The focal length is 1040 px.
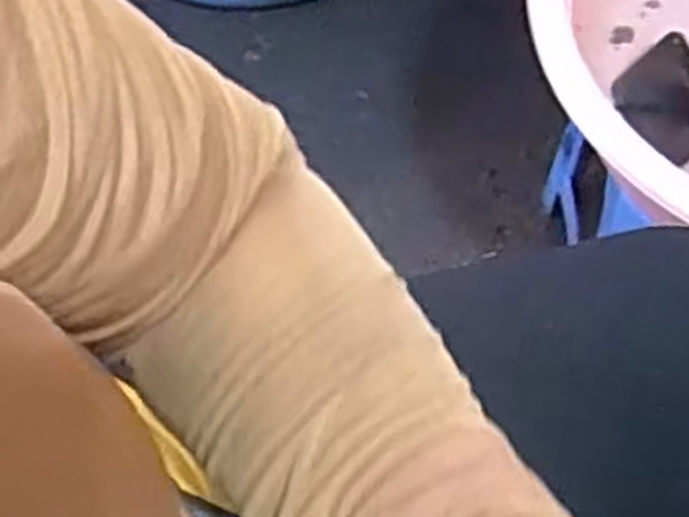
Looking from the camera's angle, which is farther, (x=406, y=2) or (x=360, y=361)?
(x=406, y=2)

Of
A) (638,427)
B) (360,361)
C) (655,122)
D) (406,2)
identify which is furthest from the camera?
(406,2)

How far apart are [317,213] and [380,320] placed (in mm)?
46

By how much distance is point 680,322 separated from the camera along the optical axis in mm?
514

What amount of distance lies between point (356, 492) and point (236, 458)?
4.9 cm

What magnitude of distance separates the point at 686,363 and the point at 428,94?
95.3cm

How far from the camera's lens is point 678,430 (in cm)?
50.9

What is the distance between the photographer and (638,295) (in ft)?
1.709

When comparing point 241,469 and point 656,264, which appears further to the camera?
point 656,264

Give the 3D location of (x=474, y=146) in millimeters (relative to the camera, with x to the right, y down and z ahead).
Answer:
(173, -149, 1369)

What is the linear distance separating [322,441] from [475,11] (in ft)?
3.950

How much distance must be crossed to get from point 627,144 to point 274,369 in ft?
1.317

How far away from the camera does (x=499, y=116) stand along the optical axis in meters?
1.356

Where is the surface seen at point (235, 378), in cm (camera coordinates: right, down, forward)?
(-3.1, 3.5, 30.4)

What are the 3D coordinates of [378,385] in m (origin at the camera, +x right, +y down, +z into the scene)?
(0.010, 0.035, 0.287)

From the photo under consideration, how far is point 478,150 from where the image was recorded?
135.9cm

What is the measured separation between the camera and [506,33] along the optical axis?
138.6 cm

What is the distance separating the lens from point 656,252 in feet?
1.703

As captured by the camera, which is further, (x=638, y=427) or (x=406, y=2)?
(x=406, y=2)

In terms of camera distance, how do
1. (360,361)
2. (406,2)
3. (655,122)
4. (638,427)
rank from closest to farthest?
(360,361), (638,427), (655,122), (406,2)

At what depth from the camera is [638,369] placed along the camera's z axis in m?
0.518

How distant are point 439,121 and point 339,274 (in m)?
1.120

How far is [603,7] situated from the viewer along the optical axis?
0.793m
